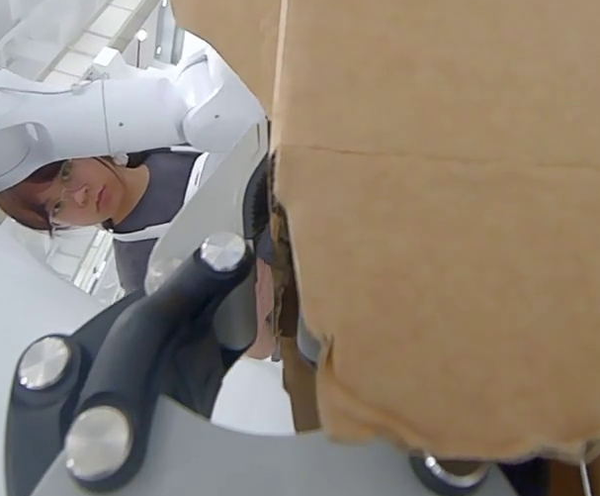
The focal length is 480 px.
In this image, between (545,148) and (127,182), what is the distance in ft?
2.833

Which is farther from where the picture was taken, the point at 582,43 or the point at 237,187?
the point at 237,187

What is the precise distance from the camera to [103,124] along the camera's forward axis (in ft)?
1.536

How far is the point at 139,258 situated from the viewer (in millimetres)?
882

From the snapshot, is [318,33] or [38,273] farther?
[38,273]

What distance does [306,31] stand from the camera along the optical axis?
0.267 ft

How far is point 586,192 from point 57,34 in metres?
5.909

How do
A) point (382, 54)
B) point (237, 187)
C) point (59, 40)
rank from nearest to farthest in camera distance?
point (382, 54) < point (237, 187) < point (59, 40)

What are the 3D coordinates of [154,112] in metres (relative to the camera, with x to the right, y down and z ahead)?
(-0.151, -0.137, 0.466)

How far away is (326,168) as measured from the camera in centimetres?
6.8

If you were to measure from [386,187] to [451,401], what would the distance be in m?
0.027

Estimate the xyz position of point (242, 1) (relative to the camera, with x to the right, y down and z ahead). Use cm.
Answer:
(-1.6, -6.6, 11.6)

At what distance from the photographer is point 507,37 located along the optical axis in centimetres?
8.0

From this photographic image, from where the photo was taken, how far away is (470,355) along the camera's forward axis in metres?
0.058

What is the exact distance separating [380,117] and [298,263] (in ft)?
0.089

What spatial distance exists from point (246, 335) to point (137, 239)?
833 mm

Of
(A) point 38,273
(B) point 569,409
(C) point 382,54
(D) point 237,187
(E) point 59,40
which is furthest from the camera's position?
(E) point 59,40

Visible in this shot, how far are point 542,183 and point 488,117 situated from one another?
1.3 cm

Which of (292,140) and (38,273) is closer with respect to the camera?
(292,140)

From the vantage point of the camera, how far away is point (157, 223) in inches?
34.22

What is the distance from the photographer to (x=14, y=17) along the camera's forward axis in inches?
165.11

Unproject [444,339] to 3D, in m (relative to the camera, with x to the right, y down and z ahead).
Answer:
(0.017, 0.010, 0.059)

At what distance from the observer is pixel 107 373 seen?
0.070 m
